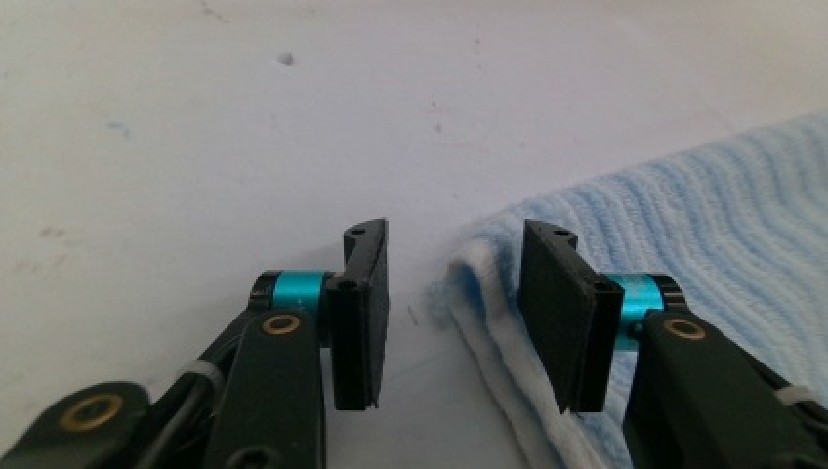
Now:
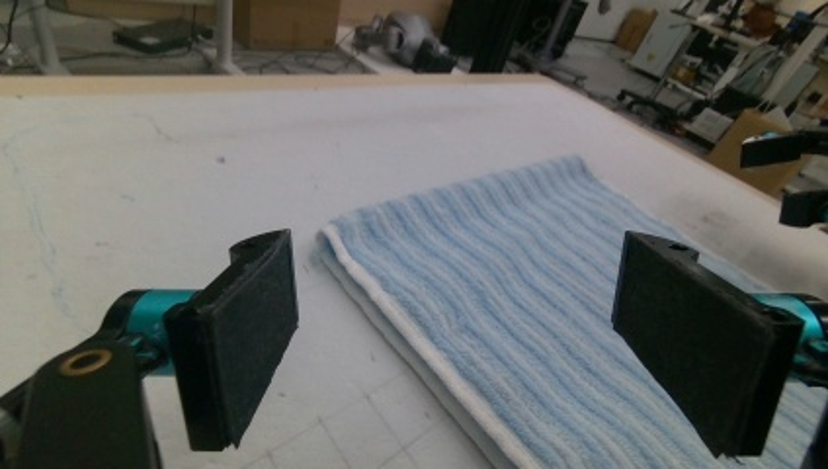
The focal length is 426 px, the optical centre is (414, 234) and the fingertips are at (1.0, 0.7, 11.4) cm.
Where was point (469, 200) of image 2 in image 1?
[717, 193]
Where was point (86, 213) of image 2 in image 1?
[42, 159]
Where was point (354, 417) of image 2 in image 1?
out of view
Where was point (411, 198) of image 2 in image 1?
[621, 184]
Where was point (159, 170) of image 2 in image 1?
[182, 74]
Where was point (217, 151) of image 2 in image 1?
[283, 41]
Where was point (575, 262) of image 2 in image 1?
out of view
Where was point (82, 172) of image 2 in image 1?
[54, 70]
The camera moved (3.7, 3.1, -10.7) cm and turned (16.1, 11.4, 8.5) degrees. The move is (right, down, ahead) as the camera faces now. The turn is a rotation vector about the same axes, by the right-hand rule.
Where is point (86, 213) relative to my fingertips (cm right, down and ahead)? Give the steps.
Same point in image 1: (42, 159)
Lens distortion: small
Corrected for the turn = (42, 159) rotated by (-16.1, -11.4, -8.5) degrees = (-146, 353)
Disparity in x = -146 - 86 = -232 px
Pixels from centre = -146 - 414 = -560 px
Depth = (focal length * move right - pixels from centre * move ahead) / disparity = (426 * 3.7 - (-560) * (-10.7)) / (-232) = (1576.2 - 5992) / (-232) = -4415.8 / (-232) = 19.0 cm
Right of the camera ~ -14.8 cm
Down from the camera ~ -0.9 cm
From the fingertips = (right, down, depth) - fingertips = (-14.8, -0.9, 19.0) - (1.0, 0.7, 11.4) = (-15.8, -1.6, 7.6) cm
Is that point where the fingertips would close? no
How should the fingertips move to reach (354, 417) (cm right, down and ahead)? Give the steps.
Same point in image 1: out of view, so can't triangulate
Depth by eye ~ 15.5 cm
Right of the camera = (x - centre x) * depth / focal length = (354 - 414) * 15.5 / 426 = -2.2 cm
Down from the camera = (y - centre y) * depth / focal length = (417 - 234) * 15.5 / 426 = 6.7 cm
From the fingertips = (right, down, depth) - fingertips = (-2.2, 6.7, 15.5) - (1.0, 0.7, 11.4) = (-3.2, 6.0, 4.1) cm
Is that point where the fingertips would close? no
